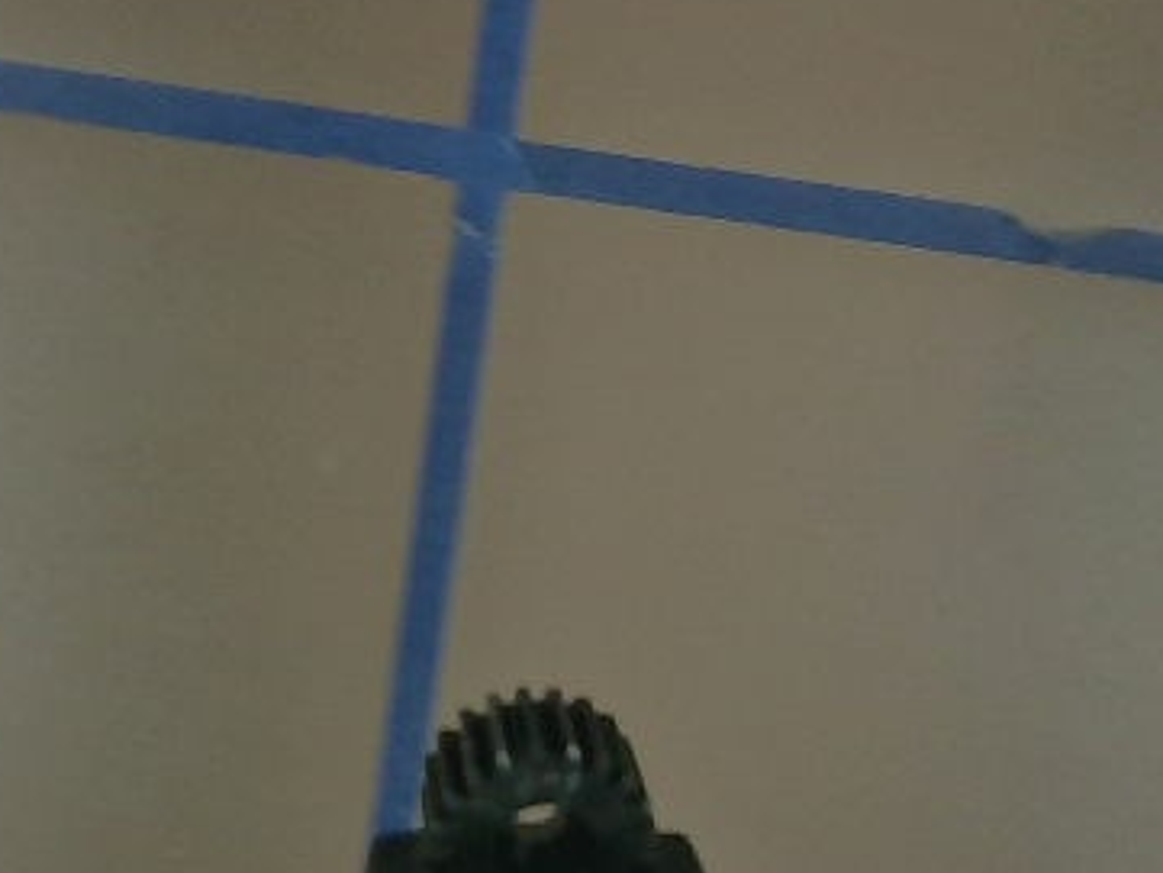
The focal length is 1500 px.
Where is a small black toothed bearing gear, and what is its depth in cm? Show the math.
Position in the image: (533, 790)
Endpoints: (427, 846), (638, 776)
Span in pixels = sqrt((638 - 427)^2 + (846 - 776)^2) = 222 px
Real span: about 2.2 cm
Distance = focal length * real span / span in pixels = 1500 * 2.2 / 222 = 14.9 cm
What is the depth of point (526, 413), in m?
0.31
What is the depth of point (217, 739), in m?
0.32
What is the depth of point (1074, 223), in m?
0.30
